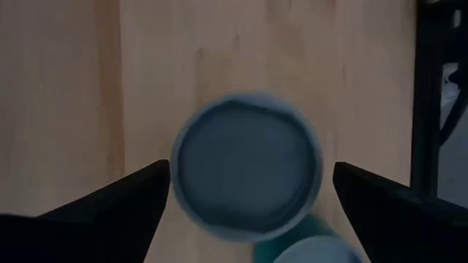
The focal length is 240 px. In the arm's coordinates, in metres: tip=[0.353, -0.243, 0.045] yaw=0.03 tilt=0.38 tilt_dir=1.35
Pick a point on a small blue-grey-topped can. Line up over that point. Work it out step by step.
Small blue-grey-topped can: at (247, 175)
Spot straight below the gripper: (256, 174)
Offset right in the image ≈ -0.004 m
Offset up in the image ≈ 0.000 m
Image right, in the arm's axes = (cos(yaw), sin(yaw)) = (cos(0.03), sin(0.03)) = (1.000, 0.030)
Image up, in the arm's axes = (-sin(yaw), cos(yaw)) = (-0.030, 1.000)
Move = offset right * image right + offset up * image up = -0.004 * (1.000, 0.030) + 0.000 * (-0.030, 1.000) = (-0.004, 0.000) m
New position = tip + move = (0.353, -0.243) + (-0.004, 0.000) = (0.349, -0.243) m
Length of the move = sqrt((-0.004)^2 + 0.000^2) = 0.004 m
Already lined up (within 0.02 m)? 0.004 < 0.02, so yes
